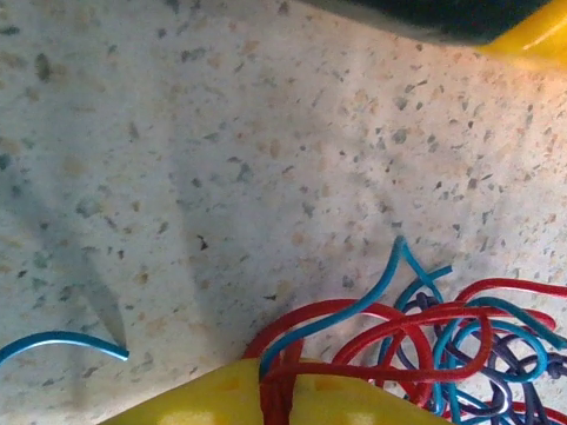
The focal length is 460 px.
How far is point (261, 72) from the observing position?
79mm

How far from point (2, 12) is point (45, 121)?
0.015 m

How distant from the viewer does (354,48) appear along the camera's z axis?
0.086m

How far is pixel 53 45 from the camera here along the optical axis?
0.064 metres

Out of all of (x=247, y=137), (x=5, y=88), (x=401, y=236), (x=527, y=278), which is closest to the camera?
(x=5, y=88)

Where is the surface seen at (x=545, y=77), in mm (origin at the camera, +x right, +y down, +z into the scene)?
(64, -33, 114)

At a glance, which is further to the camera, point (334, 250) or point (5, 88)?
point (334, 250)

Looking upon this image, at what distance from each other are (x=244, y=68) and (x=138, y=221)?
32 mm

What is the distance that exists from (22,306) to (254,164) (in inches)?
1.84

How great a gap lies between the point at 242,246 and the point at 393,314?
0.042 meters

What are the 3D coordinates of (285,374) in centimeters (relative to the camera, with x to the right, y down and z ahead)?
(0.0, 2.8, 8.0)

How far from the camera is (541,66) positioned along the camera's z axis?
6.7cm

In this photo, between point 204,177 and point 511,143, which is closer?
point 204,177

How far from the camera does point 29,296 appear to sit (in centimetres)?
7.4

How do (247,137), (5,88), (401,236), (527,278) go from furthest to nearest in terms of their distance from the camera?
(527,278)
(401,236)
(247,137)
(5,88)

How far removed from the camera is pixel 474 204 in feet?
0.390

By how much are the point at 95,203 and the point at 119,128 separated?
13 mm

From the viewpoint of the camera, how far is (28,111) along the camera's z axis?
0.213 feet

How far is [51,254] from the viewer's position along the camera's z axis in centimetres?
7.4

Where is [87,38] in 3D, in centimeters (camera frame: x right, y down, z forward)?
(-2.8, -2.5, 6.5)

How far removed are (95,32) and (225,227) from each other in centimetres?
4.0

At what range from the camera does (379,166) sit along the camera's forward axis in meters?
0.099
